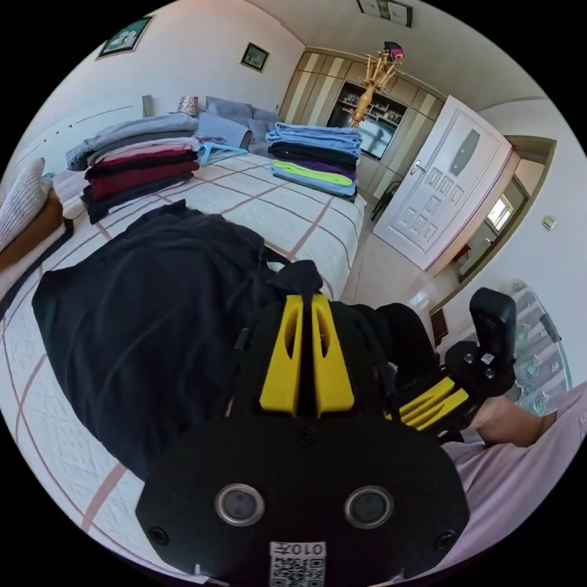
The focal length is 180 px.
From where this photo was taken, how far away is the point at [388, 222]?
2.557 m
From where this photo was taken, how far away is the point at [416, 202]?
2.104 m
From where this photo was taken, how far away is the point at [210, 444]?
0.042 m
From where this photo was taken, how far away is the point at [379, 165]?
3.170 m
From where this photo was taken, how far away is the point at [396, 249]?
2.758 m
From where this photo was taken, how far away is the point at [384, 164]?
3.089 m
